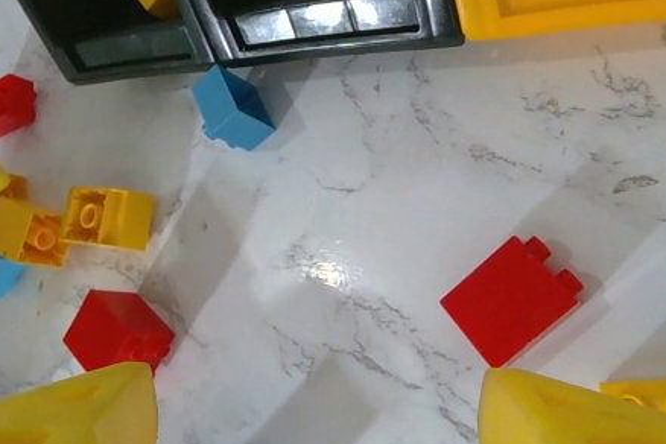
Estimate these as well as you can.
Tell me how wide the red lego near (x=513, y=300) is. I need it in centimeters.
3.9 cm.

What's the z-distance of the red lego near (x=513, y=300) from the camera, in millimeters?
212 mm.

